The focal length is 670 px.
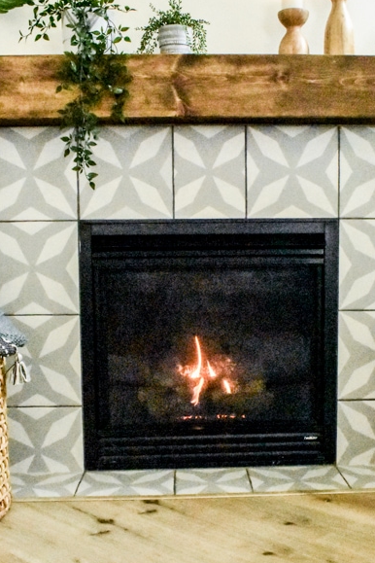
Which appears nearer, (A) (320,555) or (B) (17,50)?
(A) (320,555)

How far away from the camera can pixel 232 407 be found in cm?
210

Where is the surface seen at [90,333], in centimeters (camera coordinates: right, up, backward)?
(-29, -16, -203)

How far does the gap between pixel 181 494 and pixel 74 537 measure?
0.35 meters

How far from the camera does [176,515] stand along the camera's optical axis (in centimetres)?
170

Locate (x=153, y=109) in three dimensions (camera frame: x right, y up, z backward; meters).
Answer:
(-0.09, 0.47, -1.87)

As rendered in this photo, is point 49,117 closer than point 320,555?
No

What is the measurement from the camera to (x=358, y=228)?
79.8 inches

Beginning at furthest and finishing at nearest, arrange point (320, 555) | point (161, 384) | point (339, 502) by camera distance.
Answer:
point (161, 384) → point (339, 502) → point (320, 555)

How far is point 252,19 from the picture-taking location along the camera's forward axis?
2.07 metres

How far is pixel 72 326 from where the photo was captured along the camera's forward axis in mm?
2028

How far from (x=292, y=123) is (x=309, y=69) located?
0.17 m

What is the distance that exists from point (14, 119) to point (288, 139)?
0.79 m

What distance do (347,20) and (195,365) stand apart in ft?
3.67

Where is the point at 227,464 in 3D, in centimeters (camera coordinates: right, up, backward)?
(12, -56, -205)

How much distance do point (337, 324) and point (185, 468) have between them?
644 millimetres

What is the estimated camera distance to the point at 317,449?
6.79ft

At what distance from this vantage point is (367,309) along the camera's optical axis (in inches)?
80.3

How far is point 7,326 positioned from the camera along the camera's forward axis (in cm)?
178

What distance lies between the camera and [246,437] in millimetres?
2073

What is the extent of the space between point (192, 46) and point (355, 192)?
64 centimetres

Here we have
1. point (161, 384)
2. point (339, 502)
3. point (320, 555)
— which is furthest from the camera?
point (161, 384)
